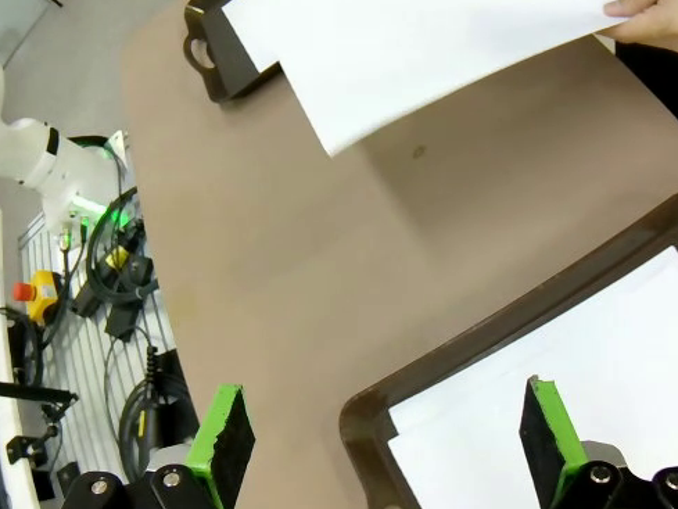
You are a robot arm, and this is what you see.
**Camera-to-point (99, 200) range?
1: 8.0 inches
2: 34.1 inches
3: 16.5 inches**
2

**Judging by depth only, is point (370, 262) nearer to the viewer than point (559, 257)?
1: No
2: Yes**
1

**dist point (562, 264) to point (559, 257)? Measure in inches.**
0.3 inches.

